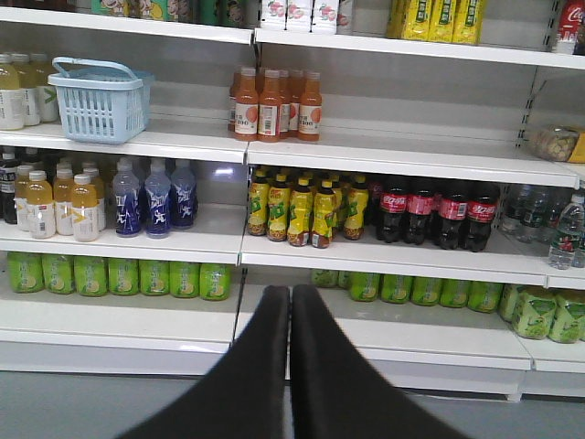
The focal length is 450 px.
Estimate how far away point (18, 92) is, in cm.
116.3
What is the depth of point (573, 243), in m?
1.335
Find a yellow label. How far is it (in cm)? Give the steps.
Location: (441, 36)
Edge pixels: (430, 19), (453, 21)
Size in pixels = sqrt((453 - 430)**2 + (21 - 19)**2) = 23 px
Real size ~ 5.8 cm
Distance = focal length * real size / size in pixels = 450 * 5.8 / 23 = 113.5 cm
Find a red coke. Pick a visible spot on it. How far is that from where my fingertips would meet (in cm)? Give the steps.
Where the fingertips would meet: pixel (290, 318), depth ~ 12.0 cm
Red coke: pixel (395, 196), depth ~ 137.5 cm
Forward = object depth - fingertip depth = 137.5 - 12.0 = 125.5 cm
Right of the fingertips ~ 32.0 cm
Down from the fingertips ~ -6.0 cm
Straight-line distance = sqrt(forward**2 + right**2 + down**2) = sqrt(125.5**2 + 32.0**2 + (-6.0)**2) = 129.7 cm
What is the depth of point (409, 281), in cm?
153.7
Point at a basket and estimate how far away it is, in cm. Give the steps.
Location: (104, 96)
Edge pixels: (57, 97), (148, 107)
Size in pixels = sqrt((148 - 57)**2 + (107 - 97)**2) = 92 px
Real size ~ 23.9 cm
Distance = focal length * real size / size in pixels = 450 * 23.9 / 92 = 116.9 cm
